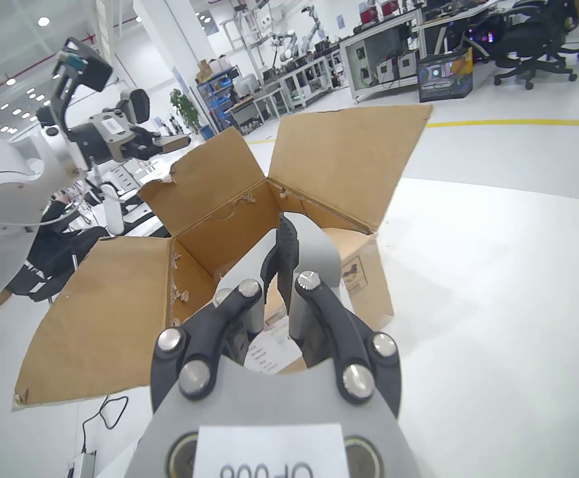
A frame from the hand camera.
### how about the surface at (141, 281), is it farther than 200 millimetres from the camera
Yep

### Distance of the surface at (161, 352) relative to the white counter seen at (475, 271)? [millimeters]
384 millimetres

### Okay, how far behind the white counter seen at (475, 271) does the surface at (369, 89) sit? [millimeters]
2853 millimetres

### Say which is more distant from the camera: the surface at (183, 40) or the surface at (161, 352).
The surface at (183, 40)

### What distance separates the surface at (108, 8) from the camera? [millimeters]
4916 millimetres

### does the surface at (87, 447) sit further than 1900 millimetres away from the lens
Nope

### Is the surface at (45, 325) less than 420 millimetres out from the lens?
Yep

